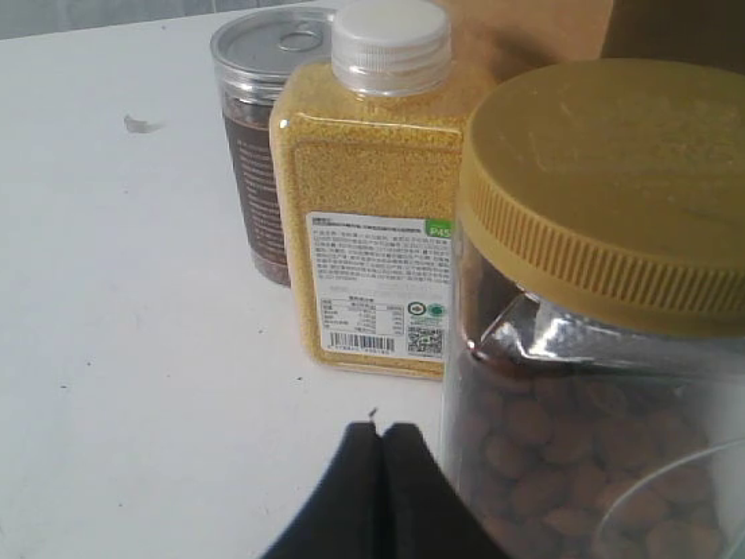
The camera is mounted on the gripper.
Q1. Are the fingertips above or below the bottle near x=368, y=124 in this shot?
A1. below

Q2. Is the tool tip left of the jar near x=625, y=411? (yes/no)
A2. yes

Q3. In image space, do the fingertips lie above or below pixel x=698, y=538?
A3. above

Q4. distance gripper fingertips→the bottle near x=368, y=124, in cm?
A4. ~13.1 cm

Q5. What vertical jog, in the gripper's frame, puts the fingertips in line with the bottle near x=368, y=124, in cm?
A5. up by 4.7 cm

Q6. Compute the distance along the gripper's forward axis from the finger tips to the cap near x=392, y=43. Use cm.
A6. ~12.0 cm

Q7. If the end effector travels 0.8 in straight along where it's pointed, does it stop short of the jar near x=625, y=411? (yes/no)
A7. yes

